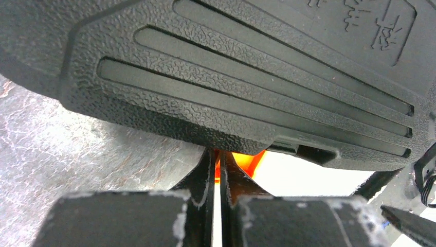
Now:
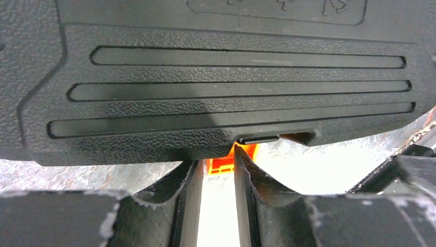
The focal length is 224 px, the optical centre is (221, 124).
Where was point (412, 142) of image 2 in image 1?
hidden
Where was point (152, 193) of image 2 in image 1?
on the gripper
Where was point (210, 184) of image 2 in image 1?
hidden
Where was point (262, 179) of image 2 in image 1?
on the gripper
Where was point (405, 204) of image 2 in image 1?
on the gripper
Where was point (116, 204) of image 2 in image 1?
on the gripper
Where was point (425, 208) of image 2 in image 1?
on the gripper
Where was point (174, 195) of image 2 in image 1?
on the gripper
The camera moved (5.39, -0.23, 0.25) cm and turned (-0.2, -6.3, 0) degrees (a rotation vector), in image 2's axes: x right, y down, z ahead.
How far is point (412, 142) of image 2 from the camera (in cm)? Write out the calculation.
In image 1: hidden, so can't triangulate
Estimated depth ≈ 23.9 cm
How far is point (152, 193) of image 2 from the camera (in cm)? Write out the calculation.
In image 1: it moves with the camera, so can't triangulate
Estimated depth ≈ 7.4 cm
